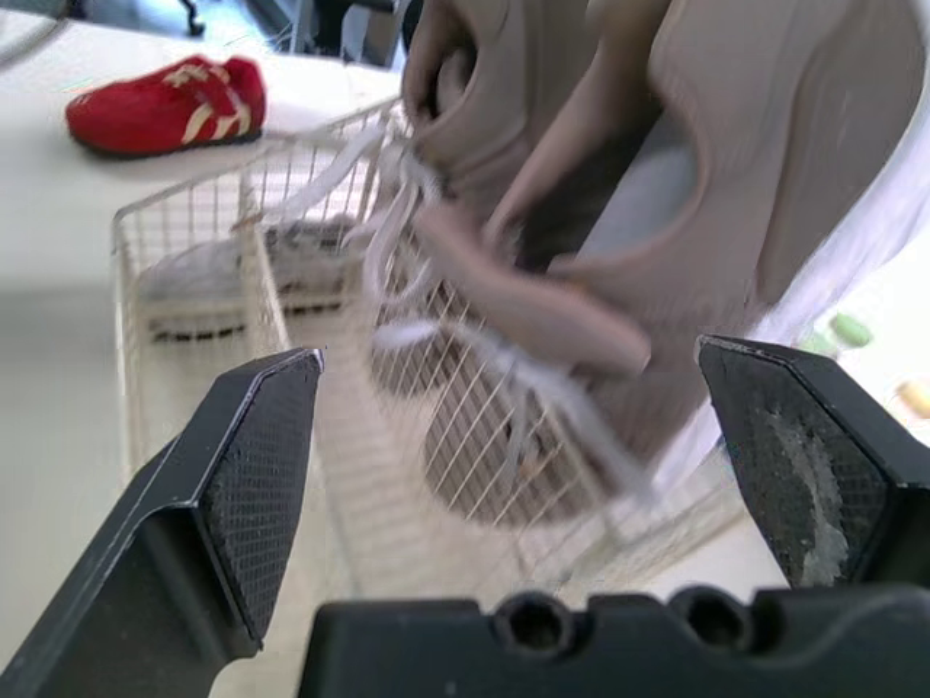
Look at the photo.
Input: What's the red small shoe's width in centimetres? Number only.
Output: 6.7
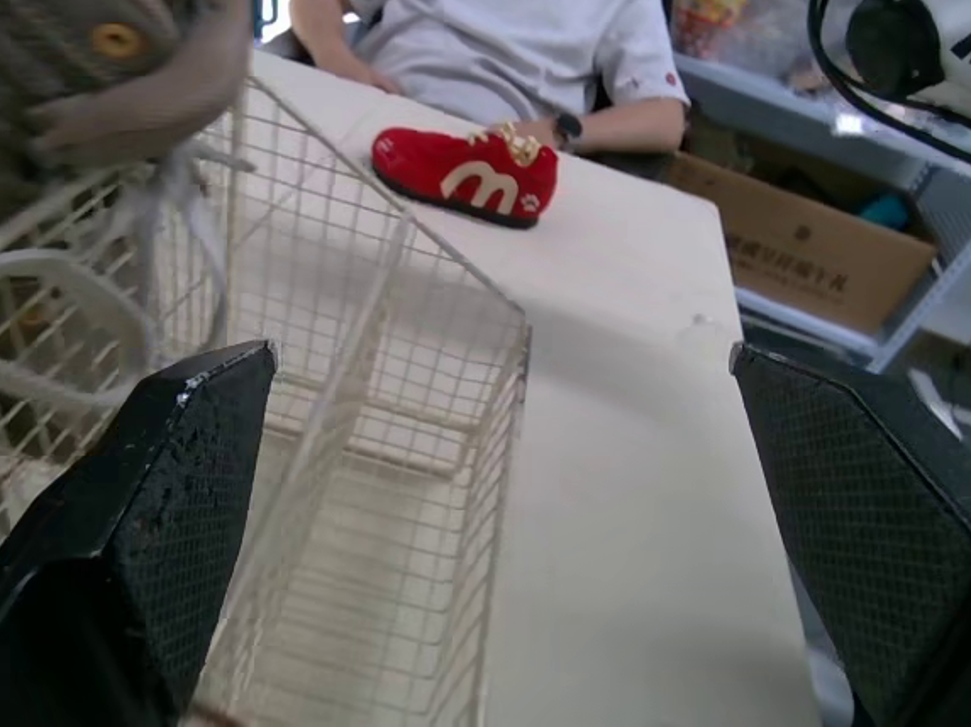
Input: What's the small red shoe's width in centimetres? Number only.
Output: 6.4
